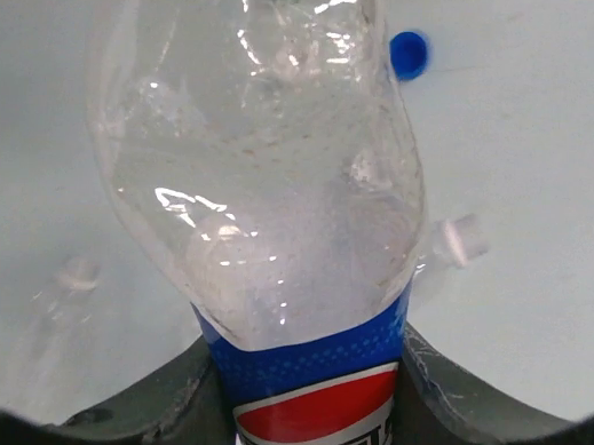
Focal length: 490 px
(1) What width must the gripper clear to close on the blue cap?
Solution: Approximately 1.0 inches
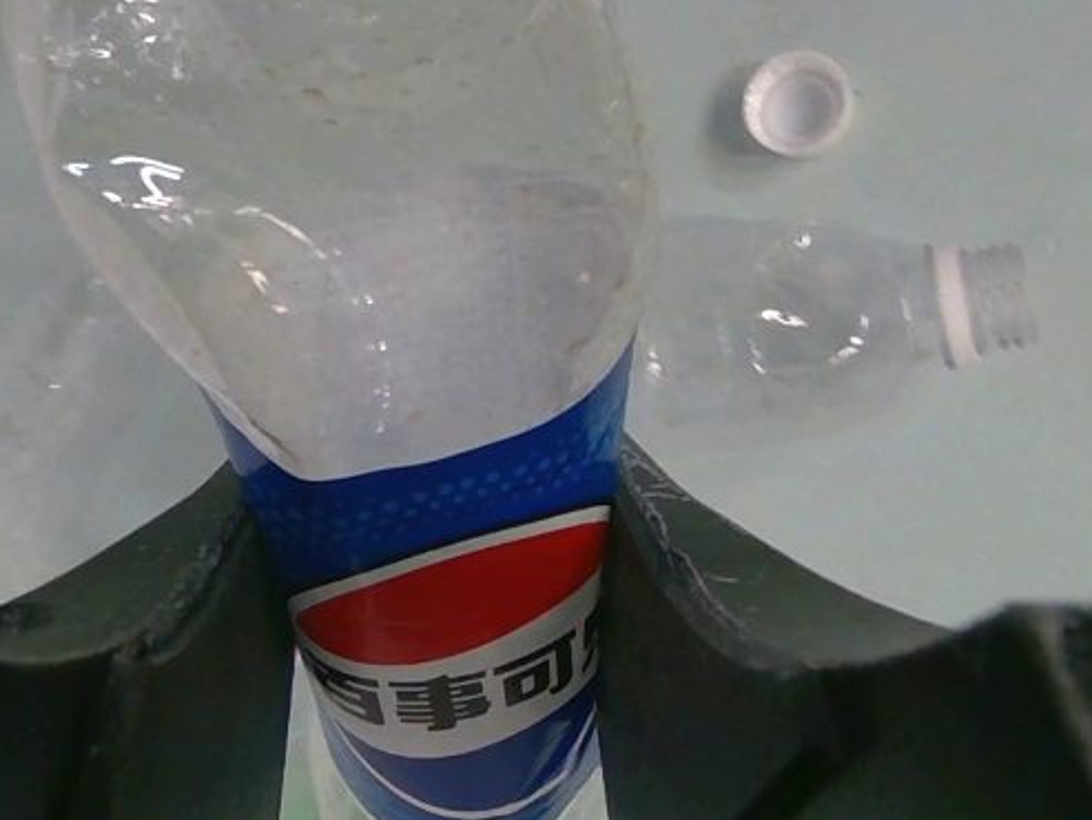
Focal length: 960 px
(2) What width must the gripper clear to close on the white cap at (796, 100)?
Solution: Approximately 1.3 inches
